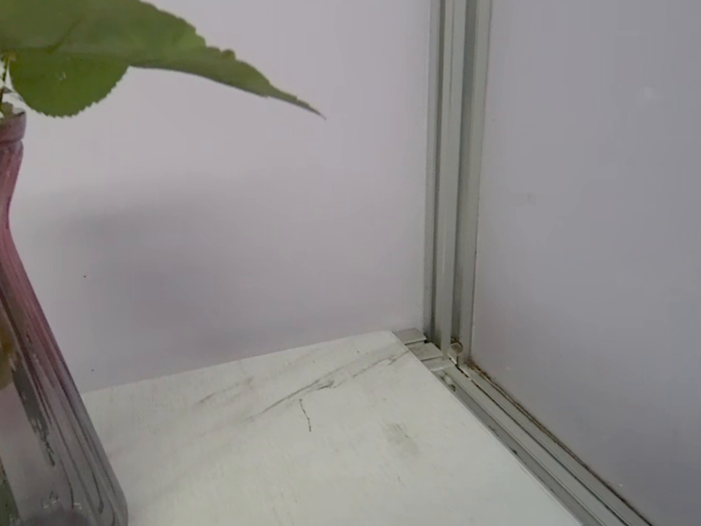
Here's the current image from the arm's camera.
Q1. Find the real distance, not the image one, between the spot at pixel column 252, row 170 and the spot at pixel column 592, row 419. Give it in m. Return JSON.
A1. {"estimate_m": 0.293}

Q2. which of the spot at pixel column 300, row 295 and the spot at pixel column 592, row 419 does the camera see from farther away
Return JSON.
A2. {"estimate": "spot at pixel column 300, row 295"}

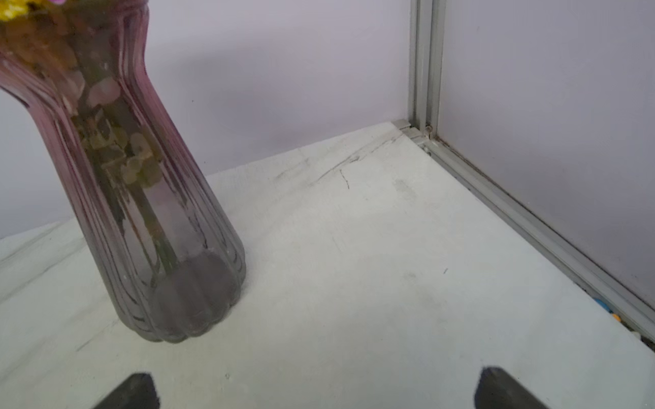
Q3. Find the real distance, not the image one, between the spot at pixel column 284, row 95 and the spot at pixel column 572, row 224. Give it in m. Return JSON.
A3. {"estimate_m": 0.342}

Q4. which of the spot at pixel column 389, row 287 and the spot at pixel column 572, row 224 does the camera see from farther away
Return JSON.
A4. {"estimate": "spot at pixel column 572, row 224"}

